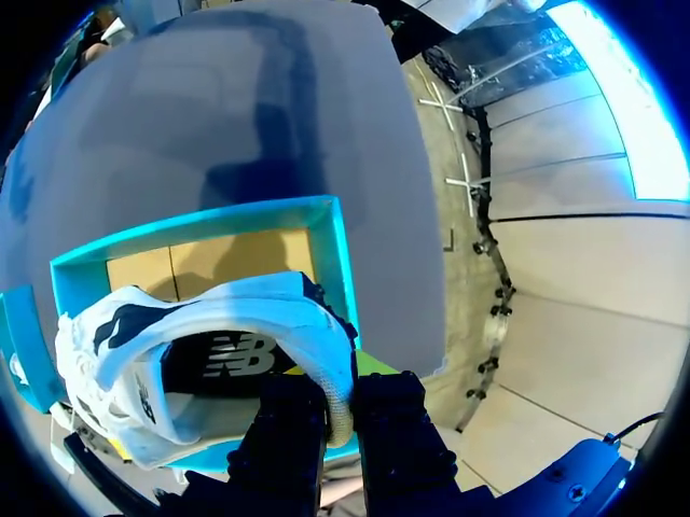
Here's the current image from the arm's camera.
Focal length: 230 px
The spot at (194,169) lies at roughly 10.5 in from the camera.
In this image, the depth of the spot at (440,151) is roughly 50.4 in.
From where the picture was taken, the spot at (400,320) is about 14.9 in away.
